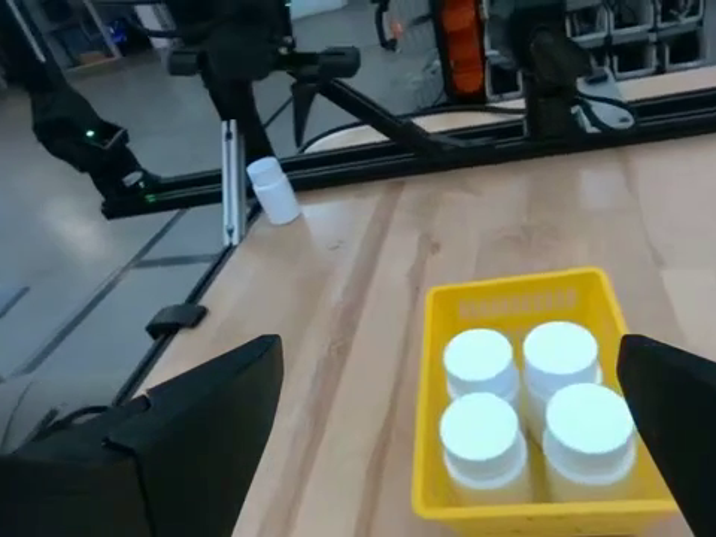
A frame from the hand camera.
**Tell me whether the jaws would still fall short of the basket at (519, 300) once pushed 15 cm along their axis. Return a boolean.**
True

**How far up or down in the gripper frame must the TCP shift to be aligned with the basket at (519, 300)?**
Down: 7.2 cm

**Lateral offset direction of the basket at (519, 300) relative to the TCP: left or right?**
Right

